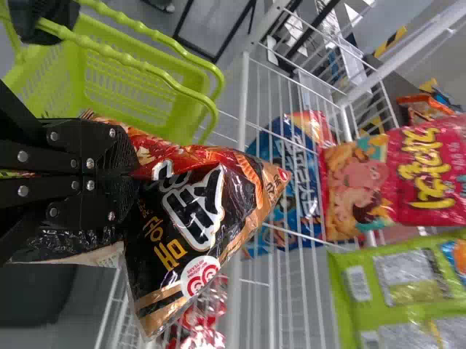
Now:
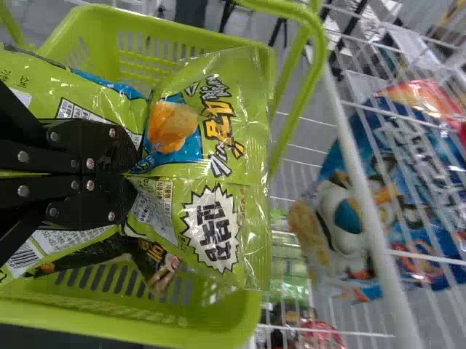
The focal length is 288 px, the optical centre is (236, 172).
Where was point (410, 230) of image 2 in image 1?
[280, 212]
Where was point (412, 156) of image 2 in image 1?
[294, 164]
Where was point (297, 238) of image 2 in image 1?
hidden
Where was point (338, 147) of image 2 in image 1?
[253, 147]
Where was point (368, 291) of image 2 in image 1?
[251, 251]
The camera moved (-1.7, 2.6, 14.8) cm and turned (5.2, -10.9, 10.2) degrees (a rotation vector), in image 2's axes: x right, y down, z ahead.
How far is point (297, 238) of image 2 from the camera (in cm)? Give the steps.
Match in image 1: hidden, so can't triangulate
Estimated depth ≈ 52.1 cm
